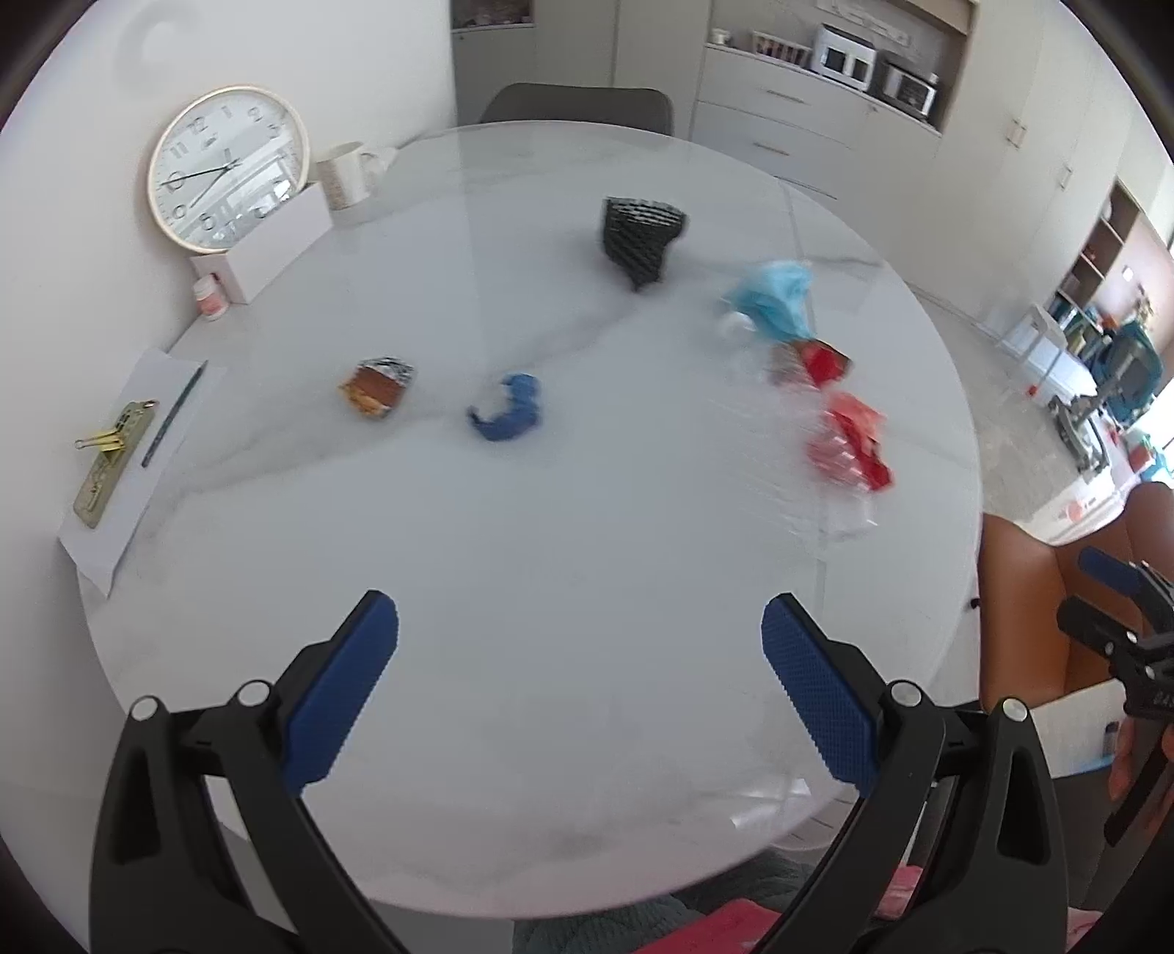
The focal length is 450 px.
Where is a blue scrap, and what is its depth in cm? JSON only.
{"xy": [508, 416], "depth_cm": 33.0}
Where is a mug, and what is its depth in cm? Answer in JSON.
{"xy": [348, 173], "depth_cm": 52.1}
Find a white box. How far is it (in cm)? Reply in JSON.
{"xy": [263, 246], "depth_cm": 42.9}
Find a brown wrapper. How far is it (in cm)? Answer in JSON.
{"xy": [377, 386], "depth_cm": 34.9}
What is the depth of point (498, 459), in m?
0.34
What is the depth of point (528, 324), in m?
0.42
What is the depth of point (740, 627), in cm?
28.1
